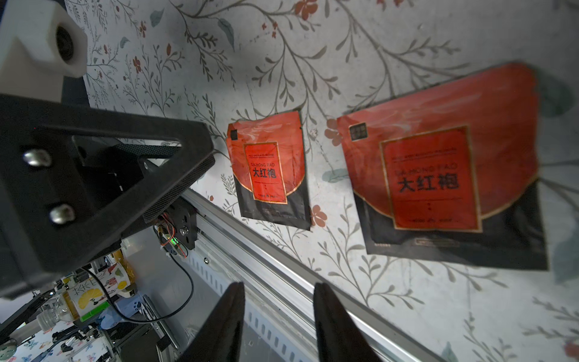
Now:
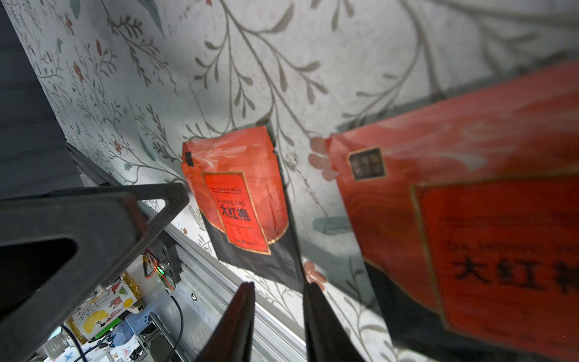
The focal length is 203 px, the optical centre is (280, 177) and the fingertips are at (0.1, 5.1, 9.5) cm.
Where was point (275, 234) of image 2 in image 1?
[293, 186]
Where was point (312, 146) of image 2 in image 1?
[327, 124]
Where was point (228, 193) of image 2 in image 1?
[262, 157]
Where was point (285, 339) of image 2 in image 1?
[289, 282]
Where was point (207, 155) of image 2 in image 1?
[251, 130]
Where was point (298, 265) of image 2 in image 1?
[307, 209]
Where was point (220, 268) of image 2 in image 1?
[238, 228]
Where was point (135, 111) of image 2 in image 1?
[190, 98]
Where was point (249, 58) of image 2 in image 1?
[295, 71]
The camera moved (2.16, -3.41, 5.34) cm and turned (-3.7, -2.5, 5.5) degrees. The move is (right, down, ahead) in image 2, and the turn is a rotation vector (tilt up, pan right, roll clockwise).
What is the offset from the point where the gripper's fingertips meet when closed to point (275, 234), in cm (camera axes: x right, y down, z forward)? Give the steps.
Same point in image 1: (293, 186)
Lens distortion: small
Corrected for the turn = (293, 186) rotated by (3.7, 2.5, -5.5) degrees = (302, 171)
Disparity in y = 171 - 234 = -63 px
Pixels from centre = 171 - 177 = -6 px
Depth = (focal length × move down - pixels from centre × move ahead) / disparity = (203 × (-3.41) - (-6) × 5.34) / (-63) = (-692.23 - (-32.04)) / (-63) = -660.19 / (-63) = 10.5 cm
Right of the camera ≈ -0.3 cm
Down from the camera ≈ 2.7 cm
Offset = (right, down, depth) - fingertips = (-0.3, 2.7, 10.5) - (0.1, 5.1, 9.5) = (-0.4, -2.4, 1.0) cm
Between the fingers? no
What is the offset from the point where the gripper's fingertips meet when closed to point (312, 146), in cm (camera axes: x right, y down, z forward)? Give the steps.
Same point in image 1: (327, 124)
Lens distortion: small, but non-square pixels can throw off triangulation
Estimated depth ≈ 7.9 cm
Right of the camera = (x - centre x) × depth / focal length = (312 - 280) × 7.9 / 203 = 1.2 cm
Down from the camera = (y - centre y) × depth / focal length = (146 - 177) × 7.9 / 203 = -1.2 cm
Offset = (right, down, depth) - fingertips = (1.2, -1.2, 7.9) - (0.1, 5.1, 9.5) = (1.1, -6.3, -1.6) cm
Between the fingers? no
